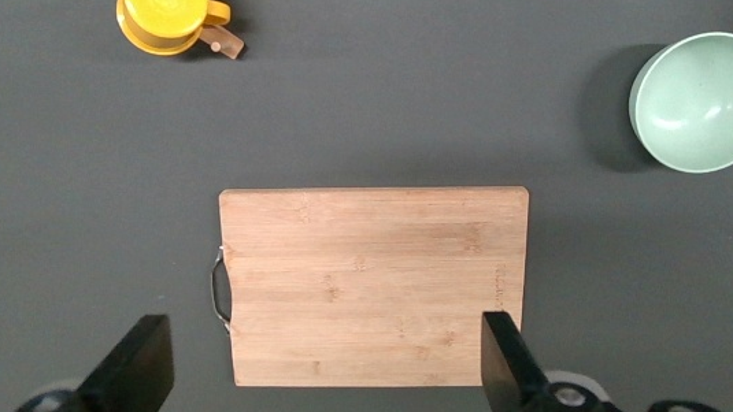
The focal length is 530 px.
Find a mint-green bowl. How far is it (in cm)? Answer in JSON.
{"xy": [703, 100], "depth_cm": 53.6}
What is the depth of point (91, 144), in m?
0.571
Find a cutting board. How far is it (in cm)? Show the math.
Position in the image: (362, 288)
Edges: (231, 288), (523, 286)
Apparent size = √((523 − 231)² + (288 − 286)²) = 292 px
Actual size ≈ 32.5 cm
Distance = focal length × actual size ÷ apparent size = 530 × 32.5 ÷ 292 = 59.0 cm
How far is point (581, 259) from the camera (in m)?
0.590
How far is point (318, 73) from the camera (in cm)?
55.1
